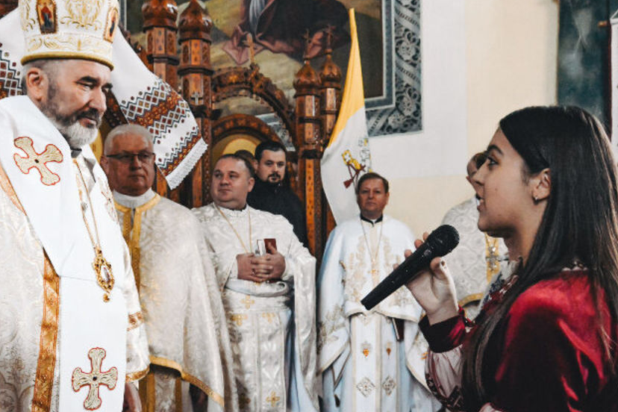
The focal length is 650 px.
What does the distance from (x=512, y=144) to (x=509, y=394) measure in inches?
22.9

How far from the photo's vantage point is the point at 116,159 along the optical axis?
11.3 feet

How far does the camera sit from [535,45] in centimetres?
663

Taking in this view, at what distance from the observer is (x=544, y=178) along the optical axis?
1.52m

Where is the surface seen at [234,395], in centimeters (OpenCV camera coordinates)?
(-42, 108, 364)

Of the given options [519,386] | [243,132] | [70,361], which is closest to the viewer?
[519,386]

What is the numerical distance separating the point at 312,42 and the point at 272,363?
4.88m

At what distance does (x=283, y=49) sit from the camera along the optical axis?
8.18m

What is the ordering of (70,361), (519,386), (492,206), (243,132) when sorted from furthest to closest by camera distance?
(243,132) > (70,361) > (492,206) > (519,386)

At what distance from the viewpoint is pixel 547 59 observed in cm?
653

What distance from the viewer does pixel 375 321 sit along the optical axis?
4.87m

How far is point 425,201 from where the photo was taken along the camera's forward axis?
7008 millimetres

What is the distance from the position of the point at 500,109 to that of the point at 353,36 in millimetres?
1950

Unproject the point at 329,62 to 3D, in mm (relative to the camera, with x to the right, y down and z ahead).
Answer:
(176, -1265, 5799)

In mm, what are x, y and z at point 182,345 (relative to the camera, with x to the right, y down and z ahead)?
(-666, 736, 3362)

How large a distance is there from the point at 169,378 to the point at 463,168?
441 cm

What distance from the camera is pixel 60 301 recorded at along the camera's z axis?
1.98 metres

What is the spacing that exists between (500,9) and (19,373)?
6217 mm

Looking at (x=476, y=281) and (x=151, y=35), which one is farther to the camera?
(x=476, y=281)

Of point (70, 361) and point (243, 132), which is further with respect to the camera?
point (243, 132)

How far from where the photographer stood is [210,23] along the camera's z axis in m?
4.26

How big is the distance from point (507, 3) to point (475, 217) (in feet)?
8.98

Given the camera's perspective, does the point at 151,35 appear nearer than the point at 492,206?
No
